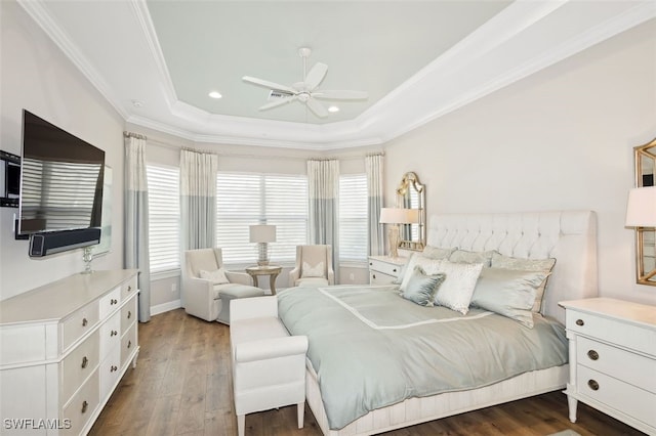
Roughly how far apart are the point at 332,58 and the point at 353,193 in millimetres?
3072

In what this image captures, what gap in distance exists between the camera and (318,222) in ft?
20.4

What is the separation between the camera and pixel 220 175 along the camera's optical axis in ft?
19.0

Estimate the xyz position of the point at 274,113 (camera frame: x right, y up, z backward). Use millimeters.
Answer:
(-843, 1645, -5086)

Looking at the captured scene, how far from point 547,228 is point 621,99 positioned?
1.10 metres

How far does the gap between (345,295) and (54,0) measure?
3.18 m

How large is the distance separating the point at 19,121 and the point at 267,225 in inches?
135

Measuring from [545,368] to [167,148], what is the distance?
18.1ft

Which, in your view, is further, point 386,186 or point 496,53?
point 386,186

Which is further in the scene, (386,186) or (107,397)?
(386,186)

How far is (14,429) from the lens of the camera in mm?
1594

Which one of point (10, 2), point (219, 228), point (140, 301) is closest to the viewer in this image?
point (10, 2)

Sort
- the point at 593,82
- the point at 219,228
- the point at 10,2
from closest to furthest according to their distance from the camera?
the point at 10,2 < the point at 593,82 < the point at 219,228

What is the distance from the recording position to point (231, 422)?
2.34 meters

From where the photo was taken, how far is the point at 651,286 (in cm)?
225

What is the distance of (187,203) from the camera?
533cm

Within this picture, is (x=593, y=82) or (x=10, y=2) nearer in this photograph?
(x=10, y=2)

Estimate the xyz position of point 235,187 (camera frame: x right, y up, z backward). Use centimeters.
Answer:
(-169, 55, -591)

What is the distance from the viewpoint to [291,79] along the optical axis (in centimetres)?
380

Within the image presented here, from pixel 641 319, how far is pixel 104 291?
348 cm

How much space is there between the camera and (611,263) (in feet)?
8.21

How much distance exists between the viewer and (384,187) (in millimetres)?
5852

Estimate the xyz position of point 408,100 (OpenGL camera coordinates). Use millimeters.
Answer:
(1033, 1506, -4168)
